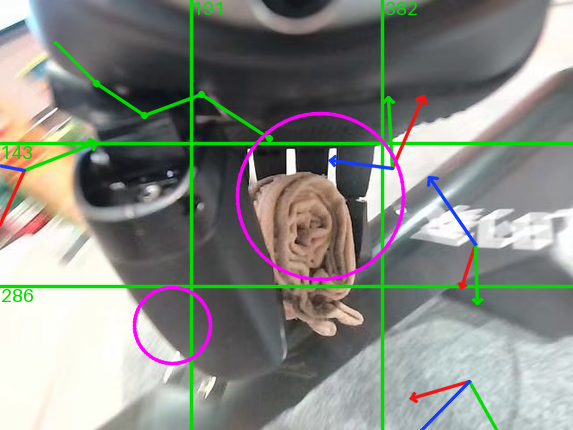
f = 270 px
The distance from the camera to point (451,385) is 14.4 cm.
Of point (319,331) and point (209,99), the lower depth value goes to point (209,99).
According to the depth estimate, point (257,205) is 9.2 cm from the camera.
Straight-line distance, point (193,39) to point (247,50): 0.9 cm.
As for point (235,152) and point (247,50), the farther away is point (235,152).
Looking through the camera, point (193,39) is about 4.4 cm away.
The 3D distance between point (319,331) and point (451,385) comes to 9.3 cm.
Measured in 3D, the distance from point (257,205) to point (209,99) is 4.1 cm.
